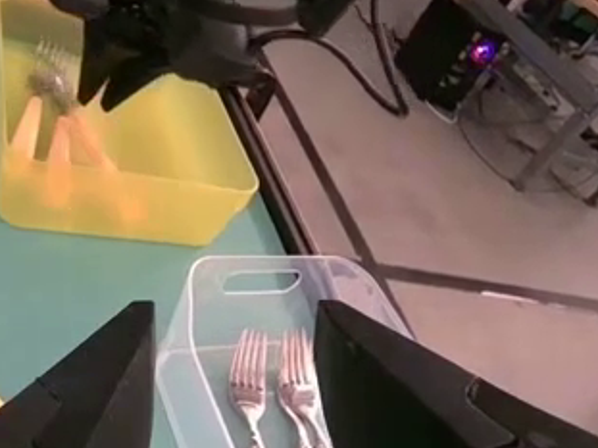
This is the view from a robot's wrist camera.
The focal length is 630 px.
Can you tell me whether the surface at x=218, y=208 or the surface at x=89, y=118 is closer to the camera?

the surface at x=218, y=208

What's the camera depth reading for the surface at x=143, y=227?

43.8cm

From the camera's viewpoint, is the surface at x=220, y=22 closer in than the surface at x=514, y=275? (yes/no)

yes

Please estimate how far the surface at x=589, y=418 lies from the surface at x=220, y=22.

215.5cm

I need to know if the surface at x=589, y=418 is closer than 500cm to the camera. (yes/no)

yes

